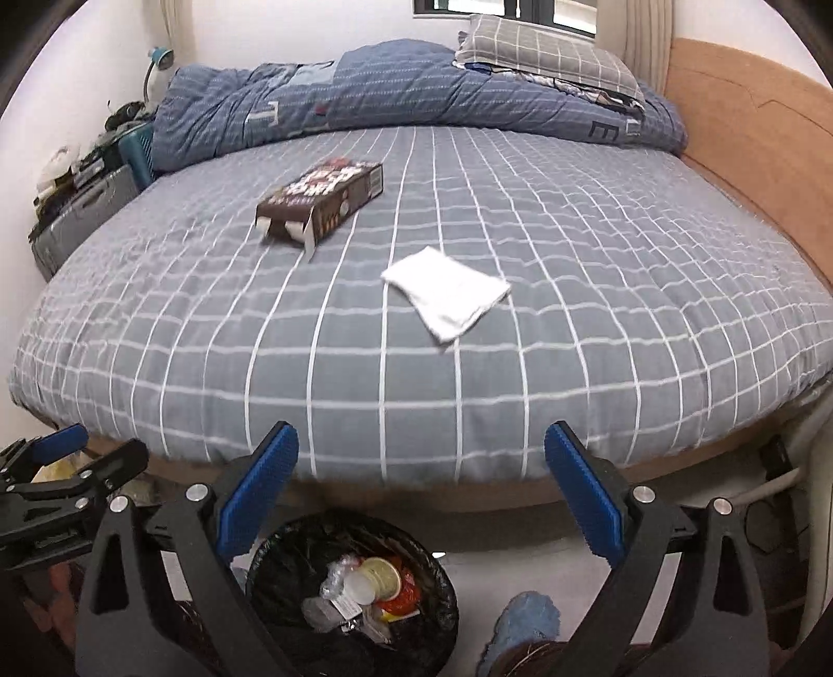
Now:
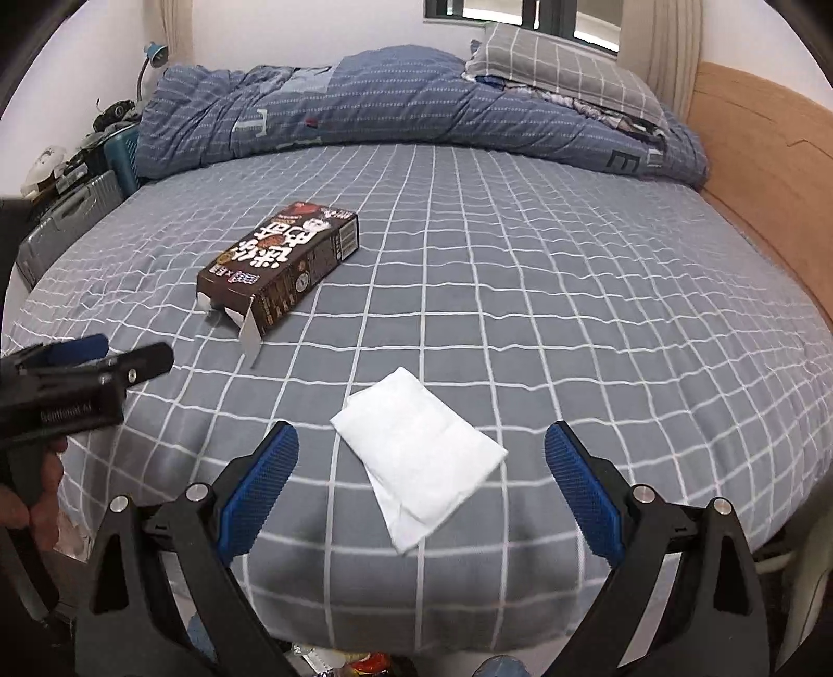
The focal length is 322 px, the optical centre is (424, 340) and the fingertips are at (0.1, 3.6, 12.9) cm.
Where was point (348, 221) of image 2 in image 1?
[375, 167]
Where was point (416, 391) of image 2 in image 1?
[442, 258]
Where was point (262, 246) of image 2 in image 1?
[310, 183]
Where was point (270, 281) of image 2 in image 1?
[324, 201]
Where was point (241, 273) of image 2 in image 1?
[298, 199]
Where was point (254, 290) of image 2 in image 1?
[313, 205]
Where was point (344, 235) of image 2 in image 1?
[373, 178]
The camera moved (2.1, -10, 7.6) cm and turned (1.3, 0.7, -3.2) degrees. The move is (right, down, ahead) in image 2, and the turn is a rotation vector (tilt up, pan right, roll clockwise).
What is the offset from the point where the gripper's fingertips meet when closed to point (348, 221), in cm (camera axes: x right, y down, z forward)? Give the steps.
In image 1: (375, 167)
Lens distortion: too large to triangulate
Estimated depth ≈ 30.2 cm
Right of the camera ≈ -7.7 cm
Down from the camera ≈ -12.0 cm
Offset = (right, down, depth) - fingertips = (-7.7, -12.0, 30.2) - (0.1, 3.6, 12.9) = (-7.8, -15.6, 17.3) cm
Between the fingers? no
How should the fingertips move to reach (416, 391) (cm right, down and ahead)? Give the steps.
In image 1: (442, 258)
Lens distortion: small
Corrected for the turn = (442, 258) rotated by (-1.3, -0.7, 3.2) degrees = (442, 267)
Shift in y = 267 - 391 = -124 px
Pixels from centre = 267 - 340 = -73 px
Depth = (focal length × move down - pixels from centre × move ahead) / shift = (322 × (-10) - (-73) × 7.6) / (-124) = (-3220 - (-554.8)) / (-124) = -2665.2 / (-124) = 21.5 cm
Right of the camera = (x - centre x) × depth / focal length = (416 - 424) × 21.5 / 322 = -0.5 cm
Down from the camera = (y - centre y) × depth / focal length = (391 - 340) × 21.5 / 322 = 3.4 cm
Offset = (right, down, depth) - fingertips = (-0.5, 3.4, 21.5) - (0.1, 3.6, 12.9) = (-0.6, -0.2, 8.6) cm
Between the fingers? no
